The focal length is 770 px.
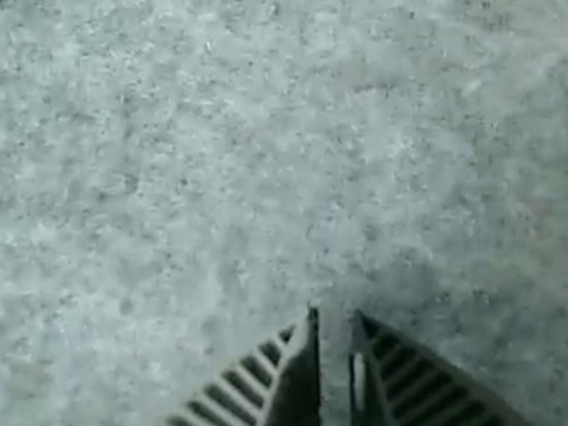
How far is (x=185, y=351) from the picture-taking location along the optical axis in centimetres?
16.5

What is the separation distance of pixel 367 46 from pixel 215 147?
40mm

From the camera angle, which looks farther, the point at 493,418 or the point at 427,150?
the point at 427,150

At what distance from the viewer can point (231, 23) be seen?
0.17 metres

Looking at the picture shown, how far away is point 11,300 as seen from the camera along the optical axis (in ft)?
0.56

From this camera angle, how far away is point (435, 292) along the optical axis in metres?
0.16

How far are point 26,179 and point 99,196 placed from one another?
0.053ft

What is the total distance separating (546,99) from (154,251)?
9.1 cm

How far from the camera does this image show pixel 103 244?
0.558 ft

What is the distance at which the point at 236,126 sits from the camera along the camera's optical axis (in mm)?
171

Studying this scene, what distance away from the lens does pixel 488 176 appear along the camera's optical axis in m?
0.16

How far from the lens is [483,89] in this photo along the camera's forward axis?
0.548ft

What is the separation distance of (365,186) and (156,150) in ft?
0.15

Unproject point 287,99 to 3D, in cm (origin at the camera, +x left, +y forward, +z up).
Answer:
(-0.1, 17.1, 2.5)

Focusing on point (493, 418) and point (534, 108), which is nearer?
point (493, 418)

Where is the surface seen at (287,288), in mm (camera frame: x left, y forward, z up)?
(-1, 164, -16)

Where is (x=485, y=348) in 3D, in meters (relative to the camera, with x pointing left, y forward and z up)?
(-0.042, 0.159, -0.028)

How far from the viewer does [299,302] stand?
0.534 ft

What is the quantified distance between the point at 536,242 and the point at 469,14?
0.05m
